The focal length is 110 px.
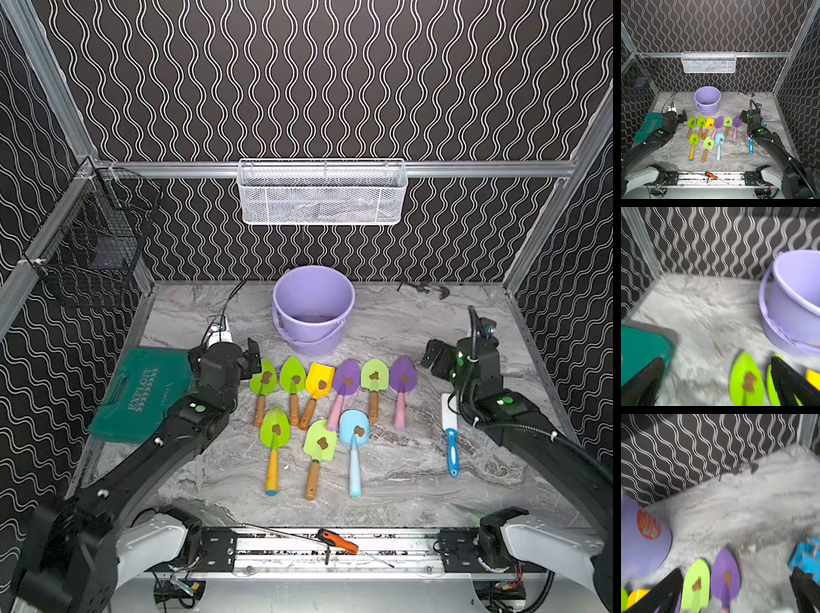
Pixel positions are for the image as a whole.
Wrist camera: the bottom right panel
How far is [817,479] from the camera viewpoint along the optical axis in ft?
0.963

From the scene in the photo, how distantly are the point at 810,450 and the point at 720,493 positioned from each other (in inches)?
14.39

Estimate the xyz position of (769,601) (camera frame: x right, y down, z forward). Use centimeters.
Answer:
(9.8, 16.2, 21.0)

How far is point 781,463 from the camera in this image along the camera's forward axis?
14.87 inches

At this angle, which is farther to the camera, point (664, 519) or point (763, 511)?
point (664, 519)

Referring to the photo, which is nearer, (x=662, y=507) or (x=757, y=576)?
(x=757, y=576)

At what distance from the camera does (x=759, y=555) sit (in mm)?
257

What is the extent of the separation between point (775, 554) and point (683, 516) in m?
0.322

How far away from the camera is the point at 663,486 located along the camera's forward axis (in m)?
0.516

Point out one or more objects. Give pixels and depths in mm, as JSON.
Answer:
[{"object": "purple trowel", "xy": [726, 572], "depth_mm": 263}]

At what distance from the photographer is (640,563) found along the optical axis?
0.306 metres

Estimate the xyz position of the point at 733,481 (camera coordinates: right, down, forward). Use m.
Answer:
(0.051, -0.114, 0.421)

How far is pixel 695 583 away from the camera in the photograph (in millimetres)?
284

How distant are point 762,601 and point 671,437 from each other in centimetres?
50.0

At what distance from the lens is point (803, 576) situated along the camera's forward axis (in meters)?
0.068

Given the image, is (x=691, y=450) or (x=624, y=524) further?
(x=691, y=450)

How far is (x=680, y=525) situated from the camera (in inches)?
16.01

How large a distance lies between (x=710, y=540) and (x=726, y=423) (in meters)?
0.361
